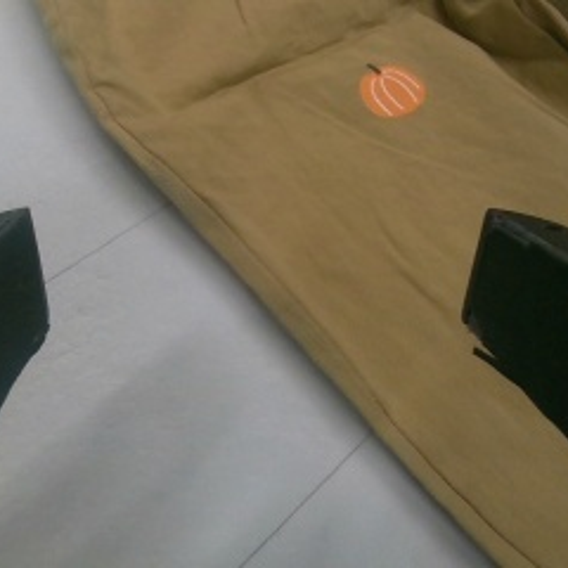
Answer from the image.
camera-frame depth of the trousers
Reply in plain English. From where the picture was taken, the trousers are about 0.173 m away.
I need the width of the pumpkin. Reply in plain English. From the image, the width of the pumpkin is estimated at 0.025 m.
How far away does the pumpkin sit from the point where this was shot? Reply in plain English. From where the picture was taken, the pumpkin is about 0.195 m away.
